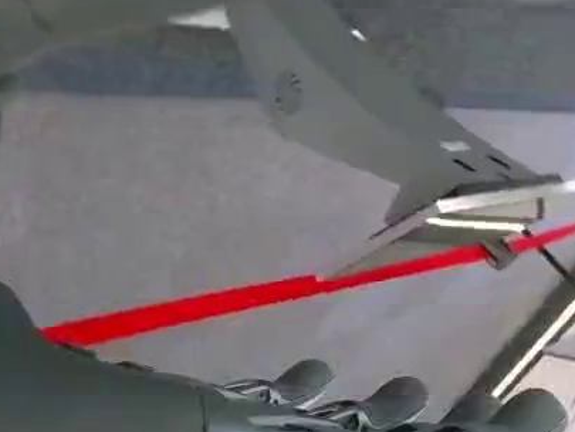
### How far is point (137, 63) from where the picture was taken?
1.70 m.

### When you look at this photo, can you tell me which of the two, point (161, 280) or point (347, 88), is positioned farther away from the camera that took it?
Point (161, 280).

### checking depth order, point (321, 44) or point (429, 71) nearer the camera?
Point (321, 44).

### I want to know how far point (411, 19) is from the camera.
2.07 m.

### What is the depth value of point (212, 191)?
2.18 m.

